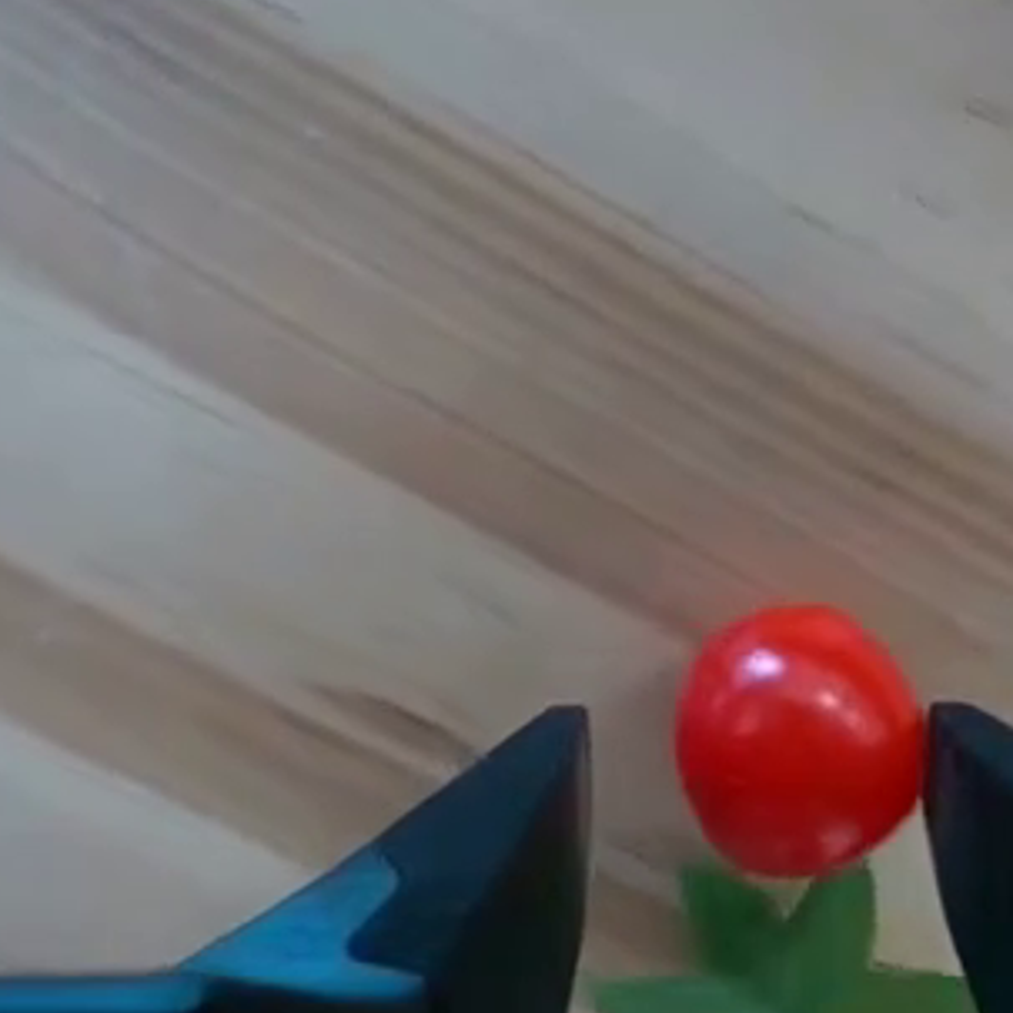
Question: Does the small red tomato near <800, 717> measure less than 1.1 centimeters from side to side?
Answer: Nope.

